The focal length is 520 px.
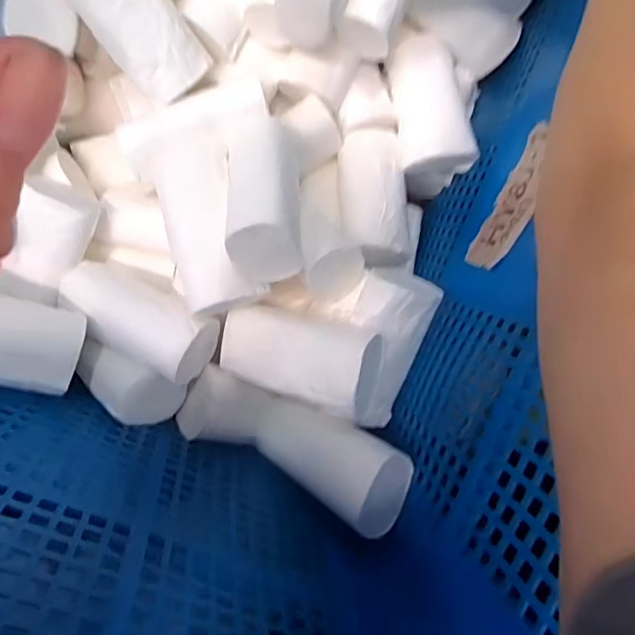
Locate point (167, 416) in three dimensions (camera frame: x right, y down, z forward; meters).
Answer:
(-0.129, 0.084, 0.450)

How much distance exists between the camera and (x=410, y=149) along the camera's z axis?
0.494m

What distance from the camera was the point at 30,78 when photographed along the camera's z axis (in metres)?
0.059

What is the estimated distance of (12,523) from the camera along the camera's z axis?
0.272m

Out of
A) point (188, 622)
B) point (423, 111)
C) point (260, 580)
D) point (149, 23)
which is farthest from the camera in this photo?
point (423, 111)

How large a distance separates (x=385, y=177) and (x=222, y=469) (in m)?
0.299

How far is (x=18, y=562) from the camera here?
9.92 inches

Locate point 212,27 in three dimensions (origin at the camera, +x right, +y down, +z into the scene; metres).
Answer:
(-0.092, -0.256, 0.429)

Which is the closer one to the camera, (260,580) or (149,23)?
(260,580)

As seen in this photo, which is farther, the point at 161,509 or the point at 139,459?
the point at 139,459

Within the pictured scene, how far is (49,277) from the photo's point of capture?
1.372 feet

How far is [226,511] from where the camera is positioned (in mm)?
380

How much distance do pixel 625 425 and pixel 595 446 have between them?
0.043 feet

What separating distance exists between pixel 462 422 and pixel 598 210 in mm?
201

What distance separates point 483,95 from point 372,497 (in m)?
0.426

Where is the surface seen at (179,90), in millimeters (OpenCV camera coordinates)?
(-117, -191, 413)

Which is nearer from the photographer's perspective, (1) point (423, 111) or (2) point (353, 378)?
(2) point (353, 378)

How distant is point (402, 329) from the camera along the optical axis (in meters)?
0.426

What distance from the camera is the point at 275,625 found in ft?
0.973

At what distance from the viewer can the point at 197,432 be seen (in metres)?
0.440

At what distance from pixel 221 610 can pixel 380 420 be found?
219 mm

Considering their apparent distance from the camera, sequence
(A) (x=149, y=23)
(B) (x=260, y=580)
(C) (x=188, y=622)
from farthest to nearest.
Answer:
(A) (x=149, y=23)
(B) (x=260, y=580)
(C) (x=188, y=622)

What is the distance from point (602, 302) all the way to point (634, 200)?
0.139ft
